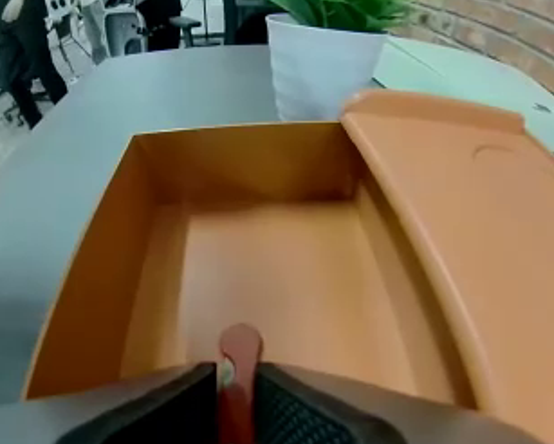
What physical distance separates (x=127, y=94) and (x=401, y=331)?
0.407 meters

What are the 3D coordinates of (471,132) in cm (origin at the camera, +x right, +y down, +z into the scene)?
(11.8, -5.2, 14.6)

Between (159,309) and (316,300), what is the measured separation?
8.2cm

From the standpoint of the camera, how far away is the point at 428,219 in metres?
0.094

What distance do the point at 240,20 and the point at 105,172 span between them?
106.8 centimetres

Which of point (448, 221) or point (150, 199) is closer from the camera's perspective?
point (448, 221)

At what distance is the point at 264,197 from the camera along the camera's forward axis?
7.14 inches

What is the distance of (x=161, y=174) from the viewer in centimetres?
15.8

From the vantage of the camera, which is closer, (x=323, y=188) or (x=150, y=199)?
(x=150, y=199)

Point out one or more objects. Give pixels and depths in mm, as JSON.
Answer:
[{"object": "open orange box", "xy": [286, 284], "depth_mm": 146}]

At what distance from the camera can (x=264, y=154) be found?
0.160 meters

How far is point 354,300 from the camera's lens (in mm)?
142

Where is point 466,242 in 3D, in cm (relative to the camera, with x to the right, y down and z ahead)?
(6.6, 0.7, 8.8)

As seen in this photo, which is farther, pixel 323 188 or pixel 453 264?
pixel 323 188

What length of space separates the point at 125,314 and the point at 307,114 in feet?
0.741

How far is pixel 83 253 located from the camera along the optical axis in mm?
87

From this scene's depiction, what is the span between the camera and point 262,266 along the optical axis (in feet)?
0.502

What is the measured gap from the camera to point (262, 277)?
0.148 m
